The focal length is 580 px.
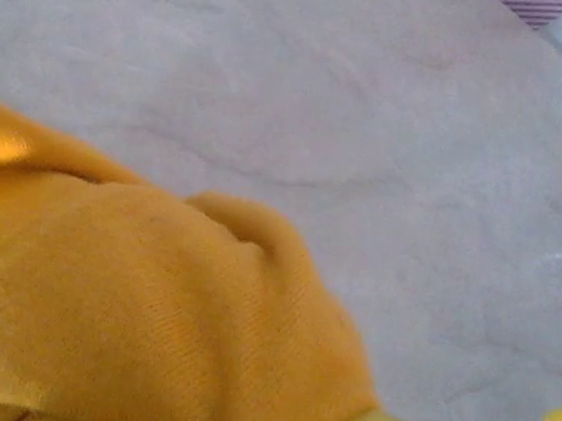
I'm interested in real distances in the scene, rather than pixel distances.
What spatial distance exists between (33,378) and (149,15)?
0.359 m

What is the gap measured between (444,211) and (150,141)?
25.3 cm

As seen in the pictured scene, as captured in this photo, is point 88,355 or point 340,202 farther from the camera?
point 340,202

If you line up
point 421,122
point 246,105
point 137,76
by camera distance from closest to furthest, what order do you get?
point 137,76
point 246,105
point 421,122

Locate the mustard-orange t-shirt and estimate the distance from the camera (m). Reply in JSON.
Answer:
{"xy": [40, 301], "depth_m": 0.081}

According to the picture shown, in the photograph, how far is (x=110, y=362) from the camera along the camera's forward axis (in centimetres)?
7.4

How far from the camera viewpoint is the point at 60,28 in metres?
0.356

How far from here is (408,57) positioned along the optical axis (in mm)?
518

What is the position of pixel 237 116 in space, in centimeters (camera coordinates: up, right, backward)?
(6.7, -3.1, -41.2)

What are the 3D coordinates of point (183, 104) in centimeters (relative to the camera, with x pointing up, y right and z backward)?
(7.3, -6.7, -39.1)

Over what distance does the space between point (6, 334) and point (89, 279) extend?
14mm

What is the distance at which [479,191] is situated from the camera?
0.523 metres

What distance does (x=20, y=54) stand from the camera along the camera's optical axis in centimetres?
33.9

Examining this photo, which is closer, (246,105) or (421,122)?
(246,105)

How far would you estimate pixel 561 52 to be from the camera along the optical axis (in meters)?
0.644

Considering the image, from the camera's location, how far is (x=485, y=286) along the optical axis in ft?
1.636

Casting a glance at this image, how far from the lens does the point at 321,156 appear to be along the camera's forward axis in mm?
442

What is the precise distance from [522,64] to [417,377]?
0.343 metres
